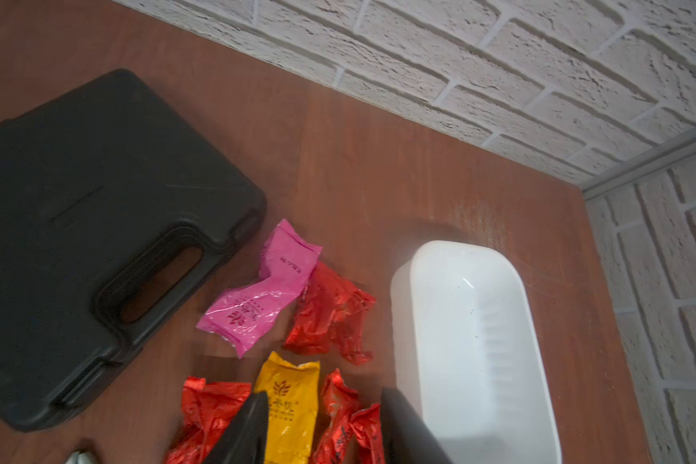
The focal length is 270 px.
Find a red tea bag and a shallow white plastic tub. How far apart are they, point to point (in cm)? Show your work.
Red tea bag: pixel (339, 397), depth ≈ 25.8 cm
Shallow white plastic tub: pixel (467, 352), depth ≈ 35.3 cm
Offset in the image plane ≈ 17.2 cm
Depth offset = 35.3 − 25.8 = 9.5 cm
Straight-line distance = √(offset in the image plane² + depth offset²) = √(17.2² + 9.5²) = 19.6 cm
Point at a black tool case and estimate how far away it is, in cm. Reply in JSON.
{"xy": [91, 185], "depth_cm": 21.9}
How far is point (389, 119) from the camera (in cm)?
44.7
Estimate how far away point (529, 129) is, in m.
0.49
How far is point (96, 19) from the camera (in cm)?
34.3
